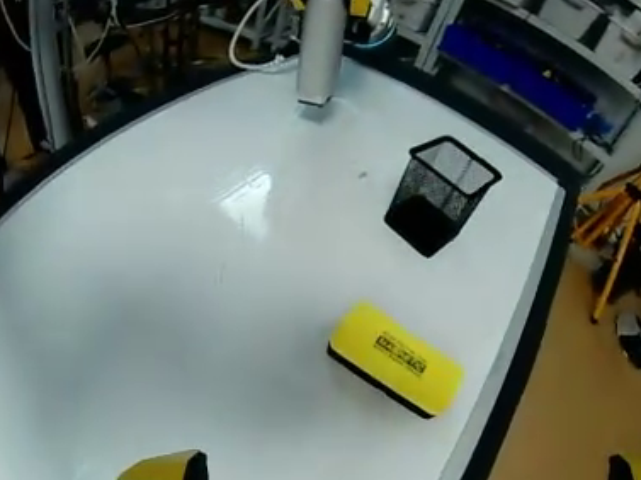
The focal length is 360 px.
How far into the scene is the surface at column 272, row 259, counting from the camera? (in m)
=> ~0.346 metres.
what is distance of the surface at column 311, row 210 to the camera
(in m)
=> ~0.396 metres.
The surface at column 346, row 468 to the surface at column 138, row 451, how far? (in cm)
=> ~16.5 centimetres.
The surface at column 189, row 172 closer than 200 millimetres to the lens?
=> Nope.
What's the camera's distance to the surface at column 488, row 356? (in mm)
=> ~305 millimetres.
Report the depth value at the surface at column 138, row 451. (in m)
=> ~0.215 metres.
